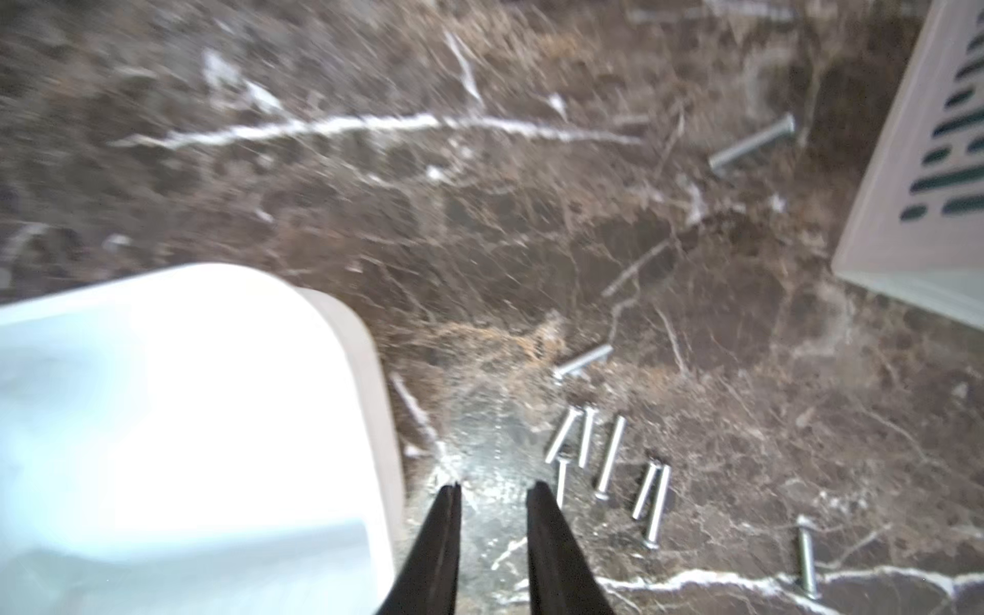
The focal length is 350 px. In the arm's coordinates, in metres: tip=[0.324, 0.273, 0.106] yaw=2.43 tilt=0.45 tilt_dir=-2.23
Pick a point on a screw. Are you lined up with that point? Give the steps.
Screw: at (620, 421)
Where the gripper would land: (494, 404)
Gap right in the picture ≈ 0.068 m
Gap up in the picture ≈ -0.006 m
Picture right, in the arm's axes = (cos(yaw), sin(yaw)) = (cos(2.43), sin(2.43)) = (-0.757, 0.653)
Picture up, in the arm's axes = (-sin(yaw), cos(yaw)) = (-0.653, -0.757)
Move = gap right * picture right + gap up * picture up = 0.068 * (-0.757, 0.653) + (-0.006) * (-0.653, -0.757) = (-0.048, 0.049) m
New position = tip + move = (0.324, 0.273) + (-0.048, 0.049) = (0.276, 0.322) m
Length of the move = sqrt((-0.048)^2 + 0.049^2) = 0.069 m
Lined up (within 0.02 m)? 0.069 >= 0.02, so no
